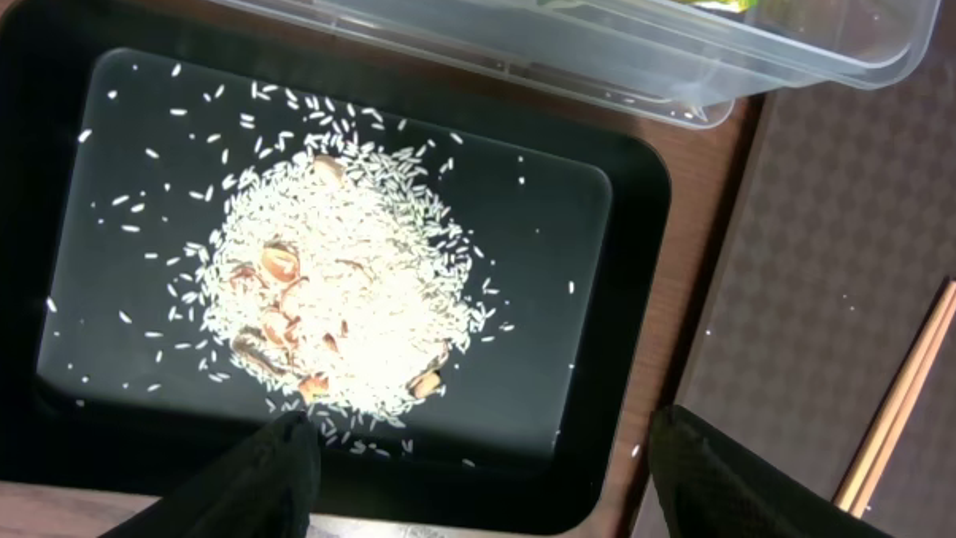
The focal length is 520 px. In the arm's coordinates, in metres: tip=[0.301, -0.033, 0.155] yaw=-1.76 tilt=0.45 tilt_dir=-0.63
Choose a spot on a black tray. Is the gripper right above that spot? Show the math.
Black tray: pixel (123, 445)
Spot straight below the gripper: (409, 303)
Error right in the image: about -0.129 m
Error up in the image: about -0.062 m
Image right, in the arm's axes = (cos(yaw), sin(yaw)) = (cos(-1.76), sin(-1.76)) = (-0.188, -0.982)
Image up, in the arm's axes = (-sin(yaw), cos(yaw)) = (0.982, -0.188)
Move = error right * image right + error up * image up = -0.129 * (-0.188, -0.982) + (-0.062) * (0.982, -0.188) = (-0.037, 0.138) m
New position = tip + move = (0.301, -0.033) + (-0.037, 0.138) = (0.264, 0.105) m
Length of the move = sqrt((-0.037)^2 + 0.138^2) = 0.143 m
Lined up (within 0.02 m)? 0.143 >= 0.02, so no
